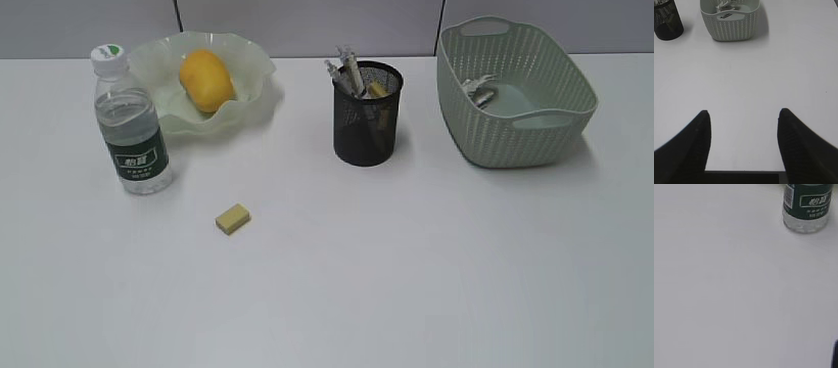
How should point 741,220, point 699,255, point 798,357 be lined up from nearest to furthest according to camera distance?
point 798,357 < point 699,255 < point 741,220

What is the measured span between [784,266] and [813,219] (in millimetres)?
71

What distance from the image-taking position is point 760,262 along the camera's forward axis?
0.469 m

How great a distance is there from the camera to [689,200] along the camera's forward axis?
55.1 centimetres

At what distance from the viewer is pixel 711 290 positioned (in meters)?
0.442

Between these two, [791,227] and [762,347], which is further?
[791,227]

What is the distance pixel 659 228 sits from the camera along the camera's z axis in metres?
0.513

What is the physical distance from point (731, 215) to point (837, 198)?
150mm

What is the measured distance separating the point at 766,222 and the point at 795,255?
6.9cm

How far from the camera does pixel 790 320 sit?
414mm

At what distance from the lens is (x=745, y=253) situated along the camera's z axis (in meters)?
0.479

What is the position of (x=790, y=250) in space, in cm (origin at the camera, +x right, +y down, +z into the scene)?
(5.5, -3.1, 48.0)

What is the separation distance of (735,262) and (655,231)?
0.401ft

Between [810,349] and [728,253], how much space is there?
159 millimetres

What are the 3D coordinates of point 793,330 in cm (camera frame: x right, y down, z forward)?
(4.9, 5.6, 40.6)

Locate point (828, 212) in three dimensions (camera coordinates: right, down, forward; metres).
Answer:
(0.103, -0.080, 0.492)

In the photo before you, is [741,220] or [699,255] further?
[741,220]

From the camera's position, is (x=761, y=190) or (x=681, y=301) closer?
(x=681, y=301)

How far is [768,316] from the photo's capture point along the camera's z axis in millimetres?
418

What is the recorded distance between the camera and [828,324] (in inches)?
16.14

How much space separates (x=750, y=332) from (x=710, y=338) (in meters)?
0.041

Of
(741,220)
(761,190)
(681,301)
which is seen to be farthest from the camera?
(761,190)

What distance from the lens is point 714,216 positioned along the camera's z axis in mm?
526
